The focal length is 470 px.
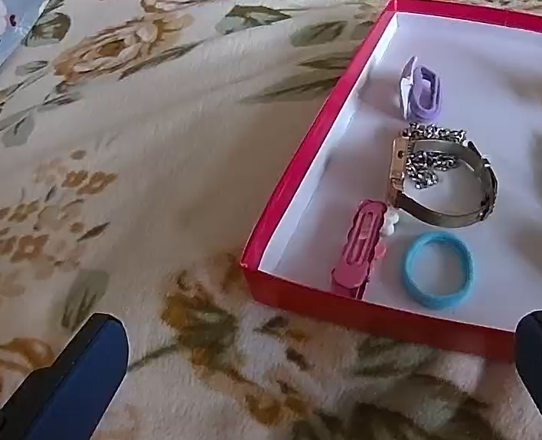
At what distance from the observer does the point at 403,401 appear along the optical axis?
0.672 ft

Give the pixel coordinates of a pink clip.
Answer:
(363, 242)

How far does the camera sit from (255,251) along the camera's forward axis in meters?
0.24

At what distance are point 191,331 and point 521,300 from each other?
172 mm

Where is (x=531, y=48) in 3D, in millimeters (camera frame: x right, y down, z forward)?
(226, -147, 351)

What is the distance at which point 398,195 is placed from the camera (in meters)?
0.26

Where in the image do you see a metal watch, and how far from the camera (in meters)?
(443, 177), 0.276 meters

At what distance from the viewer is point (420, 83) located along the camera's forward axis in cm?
31.9

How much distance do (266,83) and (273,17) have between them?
0.523 ft

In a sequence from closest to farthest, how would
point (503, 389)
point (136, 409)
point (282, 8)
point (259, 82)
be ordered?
point (503, 389)
point (136, 409)
point (259, 82)
point (282, 8)

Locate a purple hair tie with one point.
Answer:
[424, 87]

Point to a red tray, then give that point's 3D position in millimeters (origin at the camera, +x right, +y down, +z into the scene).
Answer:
(473, 334), at (84, 50, 186)

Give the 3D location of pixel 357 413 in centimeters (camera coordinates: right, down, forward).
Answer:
(3.8, 9.1, 20.8)

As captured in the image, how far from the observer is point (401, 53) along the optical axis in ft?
1.23

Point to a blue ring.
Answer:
(438, 270)

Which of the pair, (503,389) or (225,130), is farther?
(225,130)

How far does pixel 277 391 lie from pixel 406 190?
0.14 m

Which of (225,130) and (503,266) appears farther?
(225,130)

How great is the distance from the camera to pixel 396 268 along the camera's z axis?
241mm

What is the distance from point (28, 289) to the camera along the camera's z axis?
0.31 meters

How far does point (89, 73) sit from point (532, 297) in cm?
49.1

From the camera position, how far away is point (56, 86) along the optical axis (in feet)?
1.66
